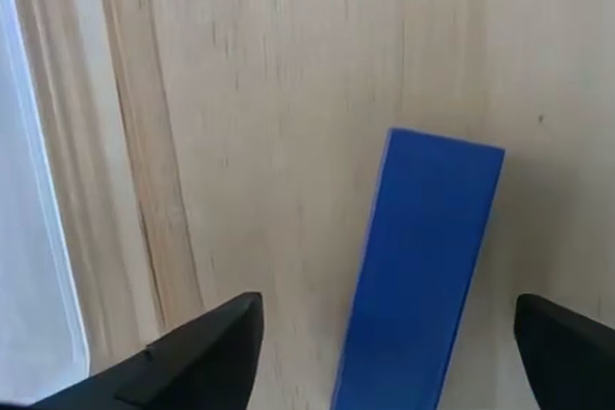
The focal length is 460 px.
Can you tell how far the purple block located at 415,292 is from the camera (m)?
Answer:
0.099
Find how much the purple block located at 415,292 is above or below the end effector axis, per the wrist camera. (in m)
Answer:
up: 0.010
